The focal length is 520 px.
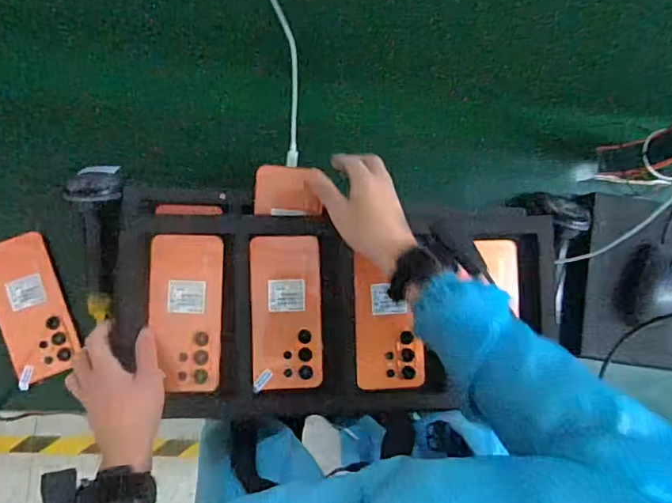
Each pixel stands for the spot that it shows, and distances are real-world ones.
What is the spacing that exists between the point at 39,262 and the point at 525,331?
1.775ft

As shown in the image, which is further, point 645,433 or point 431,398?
point 431,398

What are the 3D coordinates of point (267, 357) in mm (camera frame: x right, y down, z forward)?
(-75, 117, 571)

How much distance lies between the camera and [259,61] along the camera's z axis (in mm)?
568

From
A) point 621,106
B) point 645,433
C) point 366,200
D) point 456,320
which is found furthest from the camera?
point 621,106

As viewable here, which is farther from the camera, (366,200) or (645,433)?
(366,200)

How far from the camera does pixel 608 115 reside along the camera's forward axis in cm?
66.2

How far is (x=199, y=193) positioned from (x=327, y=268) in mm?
171

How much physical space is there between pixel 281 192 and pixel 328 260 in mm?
94

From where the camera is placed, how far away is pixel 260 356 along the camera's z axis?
22.47 inches

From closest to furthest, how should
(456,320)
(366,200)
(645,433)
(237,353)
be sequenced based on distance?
(645,433)
(456,320)
(366,200)
(237,353)

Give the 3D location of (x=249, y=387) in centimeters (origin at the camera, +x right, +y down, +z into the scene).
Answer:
(-9.4, 14.9, 56.6)

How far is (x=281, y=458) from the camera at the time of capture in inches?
19.97

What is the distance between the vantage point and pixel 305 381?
0.572m

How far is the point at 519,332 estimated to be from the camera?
1.366 feet

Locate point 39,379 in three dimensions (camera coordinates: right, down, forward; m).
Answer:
(-0.345, 0.149, 0.602)

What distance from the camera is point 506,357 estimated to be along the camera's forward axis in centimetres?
41.1

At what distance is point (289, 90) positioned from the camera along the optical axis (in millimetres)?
570

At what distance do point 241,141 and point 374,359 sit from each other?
0.952 ft

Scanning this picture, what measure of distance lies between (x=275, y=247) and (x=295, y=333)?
0.098 meters

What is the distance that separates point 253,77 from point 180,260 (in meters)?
0.217

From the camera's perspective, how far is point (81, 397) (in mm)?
514

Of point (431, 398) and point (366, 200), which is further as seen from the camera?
point (431, 398)
